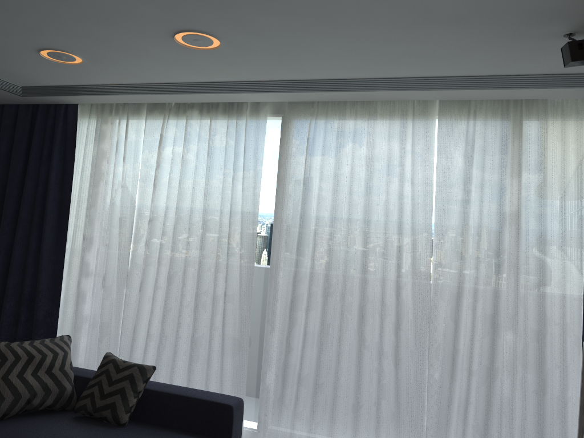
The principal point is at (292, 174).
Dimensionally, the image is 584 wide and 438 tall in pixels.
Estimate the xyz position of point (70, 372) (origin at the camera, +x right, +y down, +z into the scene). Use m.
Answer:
(-1.46, 1.31, 3.33)

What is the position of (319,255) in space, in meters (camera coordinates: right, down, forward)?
(0.20, 0.60, 3.67)

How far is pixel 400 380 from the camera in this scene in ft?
10.9

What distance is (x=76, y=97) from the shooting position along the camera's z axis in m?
4.18

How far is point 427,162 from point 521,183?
0.61 metres

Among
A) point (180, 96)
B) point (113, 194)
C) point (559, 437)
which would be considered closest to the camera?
point (559, 437)

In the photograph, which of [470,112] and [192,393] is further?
[470,112]

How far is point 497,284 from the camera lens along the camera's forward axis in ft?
10.6

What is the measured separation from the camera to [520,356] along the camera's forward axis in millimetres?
3182

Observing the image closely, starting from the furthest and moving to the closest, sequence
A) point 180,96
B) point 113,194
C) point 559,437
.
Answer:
point 113,194
point 180,96
point 559,437

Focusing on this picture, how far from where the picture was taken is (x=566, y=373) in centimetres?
308

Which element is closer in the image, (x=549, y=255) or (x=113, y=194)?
(x=549, y=255)

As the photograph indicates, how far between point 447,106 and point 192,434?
2.70m

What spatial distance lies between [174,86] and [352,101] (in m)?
1.31

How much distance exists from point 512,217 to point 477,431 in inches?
54.4

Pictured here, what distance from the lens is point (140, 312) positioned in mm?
4025

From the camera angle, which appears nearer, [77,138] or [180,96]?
[180,96]

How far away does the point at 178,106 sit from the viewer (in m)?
4.27

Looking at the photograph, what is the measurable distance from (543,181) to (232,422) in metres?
2.46

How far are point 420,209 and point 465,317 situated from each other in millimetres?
769

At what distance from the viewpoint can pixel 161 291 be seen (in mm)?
4066

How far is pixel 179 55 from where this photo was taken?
2986 millimetres

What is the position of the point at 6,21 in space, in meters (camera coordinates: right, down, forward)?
(-1.51, -0.81, 2.67)
